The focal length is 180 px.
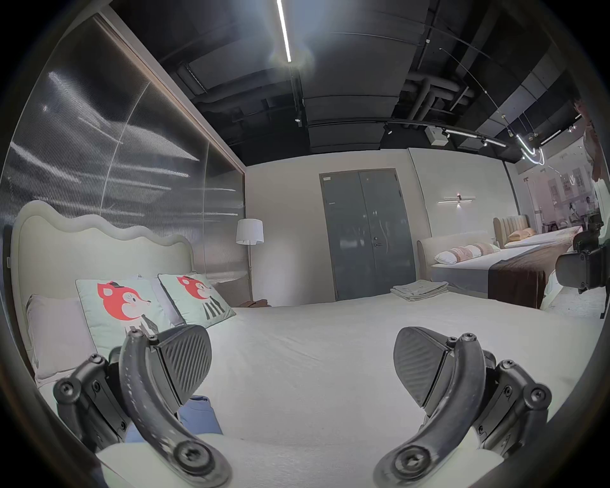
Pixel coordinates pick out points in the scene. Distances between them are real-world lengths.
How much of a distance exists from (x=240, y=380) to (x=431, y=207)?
11.826ft

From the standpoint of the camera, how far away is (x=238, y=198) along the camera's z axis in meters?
2.88

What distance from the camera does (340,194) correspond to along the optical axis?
2967mm

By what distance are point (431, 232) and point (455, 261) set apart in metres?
0.82

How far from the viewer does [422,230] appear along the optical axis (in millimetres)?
2762

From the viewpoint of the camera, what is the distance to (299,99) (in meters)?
1.78

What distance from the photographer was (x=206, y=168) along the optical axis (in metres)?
1.95

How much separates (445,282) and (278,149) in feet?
11.10

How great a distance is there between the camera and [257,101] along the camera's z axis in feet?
8.43

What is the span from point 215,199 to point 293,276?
1.65 meters

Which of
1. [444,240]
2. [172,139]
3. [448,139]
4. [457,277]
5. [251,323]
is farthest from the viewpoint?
[448,139]

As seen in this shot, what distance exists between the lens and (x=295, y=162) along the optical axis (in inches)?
122.38

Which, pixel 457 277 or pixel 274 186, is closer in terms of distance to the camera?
pixel 457 277

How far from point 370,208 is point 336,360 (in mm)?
2800

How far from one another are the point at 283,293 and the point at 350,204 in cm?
184.8

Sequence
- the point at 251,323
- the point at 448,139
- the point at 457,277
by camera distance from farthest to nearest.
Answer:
the point at 448,139 > the point at 457,277 > the point at 251,323

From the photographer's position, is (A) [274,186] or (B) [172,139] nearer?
(B) [172,139]

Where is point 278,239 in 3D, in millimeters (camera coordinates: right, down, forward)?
(-451, -73, 2964)

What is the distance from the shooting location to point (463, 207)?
2676 mm

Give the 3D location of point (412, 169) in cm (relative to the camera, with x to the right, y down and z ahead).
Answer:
(206.8, -143.5, 289.6)

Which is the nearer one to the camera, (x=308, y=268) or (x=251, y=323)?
(x=251, y=323)

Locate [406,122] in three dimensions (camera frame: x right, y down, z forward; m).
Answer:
(1.628, -1.944, 2.176)

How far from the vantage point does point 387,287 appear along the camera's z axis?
2.73 metres
